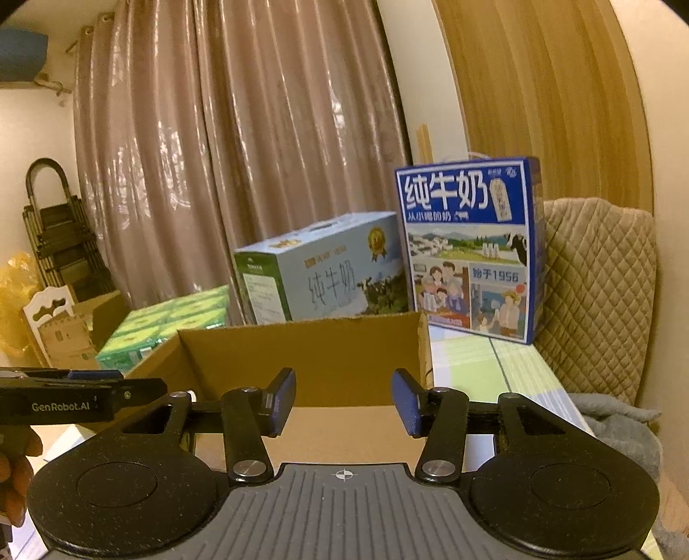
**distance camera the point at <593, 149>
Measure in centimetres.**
45.4 centimetres

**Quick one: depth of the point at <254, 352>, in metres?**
0.387 metres

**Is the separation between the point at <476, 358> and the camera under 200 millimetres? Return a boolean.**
false

